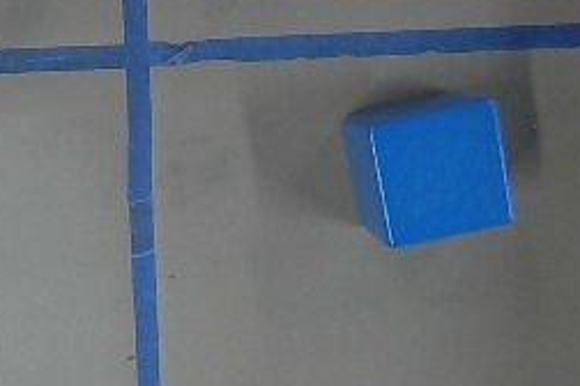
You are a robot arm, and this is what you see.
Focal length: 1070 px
1. Where along the depth axis is the blue block, counting from the camera?
Approx. 0.407 m.
2. gripper aperture needed for the blue block?
Approx. 0.059 m.
